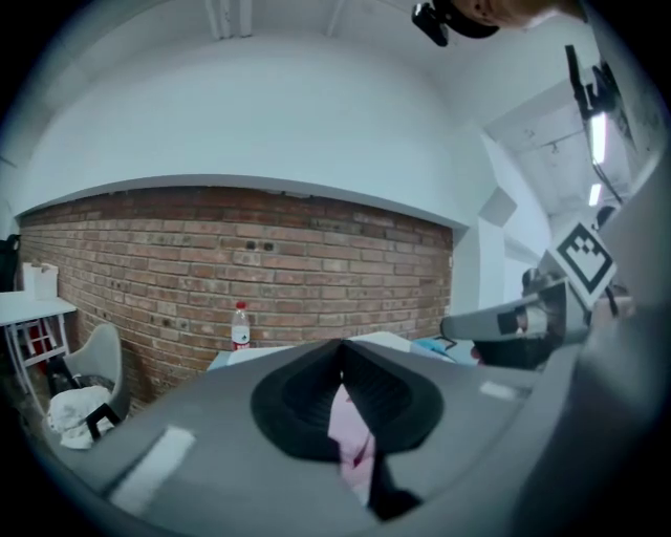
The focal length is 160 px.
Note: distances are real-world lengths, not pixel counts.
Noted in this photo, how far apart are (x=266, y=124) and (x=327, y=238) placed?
0.536 metres

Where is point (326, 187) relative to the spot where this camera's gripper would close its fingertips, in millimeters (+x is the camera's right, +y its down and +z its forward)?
(-46, -334, 434)

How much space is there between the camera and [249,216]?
58.2 cm

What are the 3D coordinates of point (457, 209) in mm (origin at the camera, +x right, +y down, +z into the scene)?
(679, -309, 740)

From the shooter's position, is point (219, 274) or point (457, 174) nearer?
point (219, 274)

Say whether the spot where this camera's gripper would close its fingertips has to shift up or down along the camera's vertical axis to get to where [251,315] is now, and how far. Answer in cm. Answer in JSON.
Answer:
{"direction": "down", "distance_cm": 15.2}

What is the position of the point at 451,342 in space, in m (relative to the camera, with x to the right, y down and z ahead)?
(0.614, 0.423, 0.692)

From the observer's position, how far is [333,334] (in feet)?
2.181

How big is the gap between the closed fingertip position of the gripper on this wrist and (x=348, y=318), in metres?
0.608

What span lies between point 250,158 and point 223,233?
0.999ft

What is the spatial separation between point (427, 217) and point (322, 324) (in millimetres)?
735

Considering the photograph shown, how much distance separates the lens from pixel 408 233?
0.795 metres

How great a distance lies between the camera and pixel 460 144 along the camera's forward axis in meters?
0.752

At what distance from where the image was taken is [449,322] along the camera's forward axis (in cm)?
13.5

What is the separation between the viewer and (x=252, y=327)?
22.46 inches

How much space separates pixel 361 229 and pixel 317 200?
0.236 meters

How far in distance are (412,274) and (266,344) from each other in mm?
776

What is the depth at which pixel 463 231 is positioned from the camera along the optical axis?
2.708ft

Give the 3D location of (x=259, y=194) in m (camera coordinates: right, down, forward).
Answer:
(-0.325, -0.291, 0.594)

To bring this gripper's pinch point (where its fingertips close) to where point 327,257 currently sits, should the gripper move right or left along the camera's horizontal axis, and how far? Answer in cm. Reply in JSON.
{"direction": "left", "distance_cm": 4.8}

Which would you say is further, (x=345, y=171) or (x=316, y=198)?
(x=316, y=198)

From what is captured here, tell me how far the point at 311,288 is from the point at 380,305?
337mm

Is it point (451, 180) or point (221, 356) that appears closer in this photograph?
point (221, 356)

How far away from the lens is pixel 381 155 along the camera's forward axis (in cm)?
60.2

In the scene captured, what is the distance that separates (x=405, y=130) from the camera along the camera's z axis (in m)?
0.659
